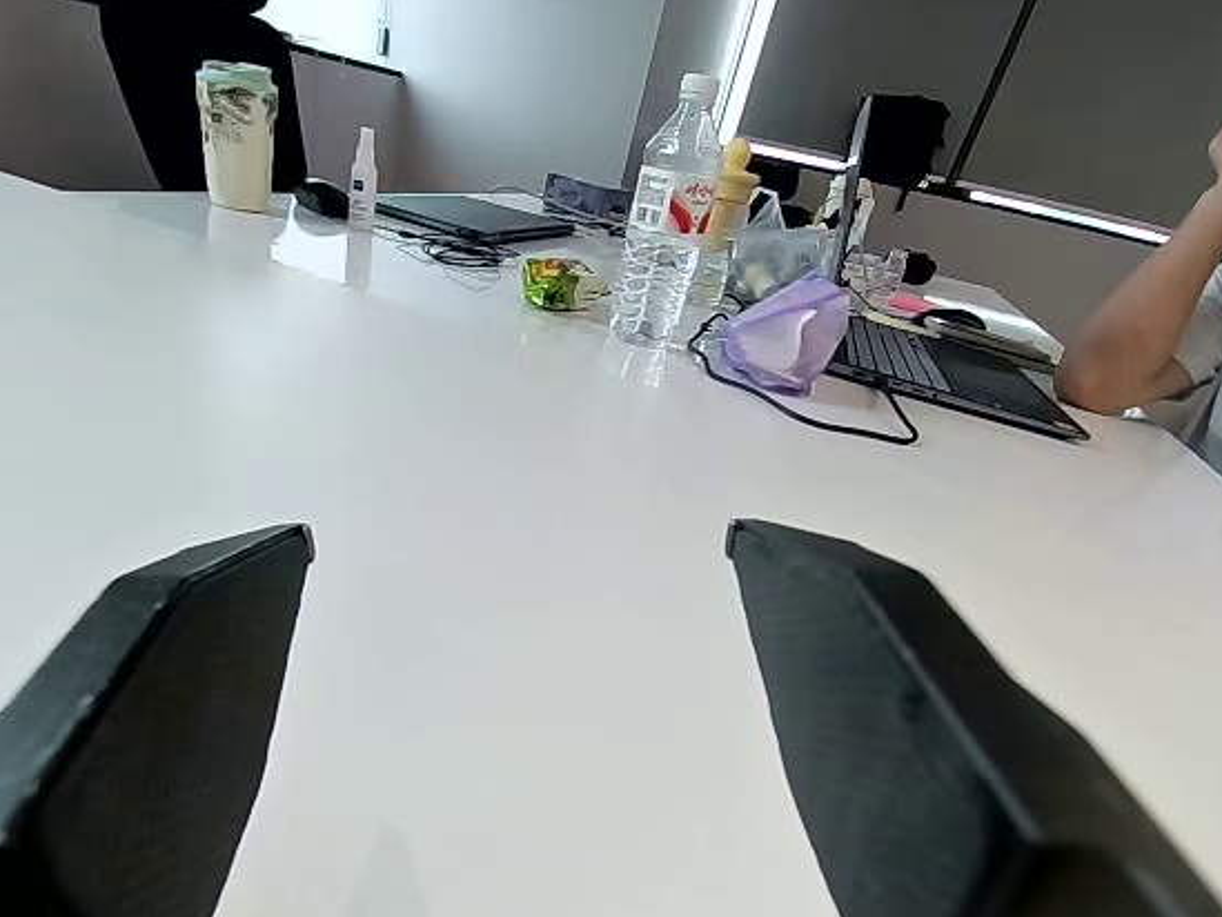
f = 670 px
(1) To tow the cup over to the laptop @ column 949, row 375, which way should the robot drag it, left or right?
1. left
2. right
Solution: 2
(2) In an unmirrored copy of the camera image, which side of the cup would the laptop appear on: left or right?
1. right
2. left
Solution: 1
